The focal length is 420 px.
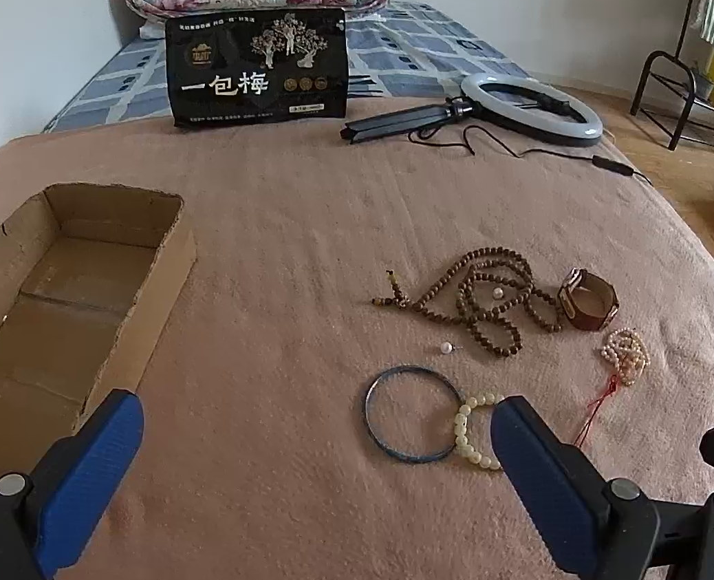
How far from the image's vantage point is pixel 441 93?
0.666 m

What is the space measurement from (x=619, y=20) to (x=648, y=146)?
2.301 ft

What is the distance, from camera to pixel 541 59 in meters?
1.626

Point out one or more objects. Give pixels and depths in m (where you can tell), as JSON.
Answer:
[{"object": "cardboard box", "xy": [50, 317], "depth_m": 0.281}, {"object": "cream bead bracelet", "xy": [470, 427]}]

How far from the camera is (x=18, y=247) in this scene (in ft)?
0.957

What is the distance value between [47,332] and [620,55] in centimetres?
242.9

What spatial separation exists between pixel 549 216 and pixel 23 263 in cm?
53.3

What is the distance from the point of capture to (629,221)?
1.438 feet

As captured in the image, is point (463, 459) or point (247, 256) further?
point (247, 256)

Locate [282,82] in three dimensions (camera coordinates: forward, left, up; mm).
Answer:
(493, 91, 266)

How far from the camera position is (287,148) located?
0.481m

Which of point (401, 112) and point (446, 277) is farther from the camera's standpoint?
point (401, 112)

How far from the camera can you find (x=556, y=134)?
544mm

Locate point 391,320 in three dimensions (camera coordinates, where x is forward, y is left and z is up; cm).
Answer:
(32.0, -2.6, -2.3)

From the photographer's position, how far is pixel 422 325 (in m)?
0.319

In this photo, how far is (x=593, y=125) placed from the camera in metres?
0.564

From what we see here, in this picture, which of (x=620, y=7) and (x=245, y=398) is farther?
(x=620, y=7)

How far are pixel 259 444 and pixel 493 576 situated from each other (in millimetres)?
167
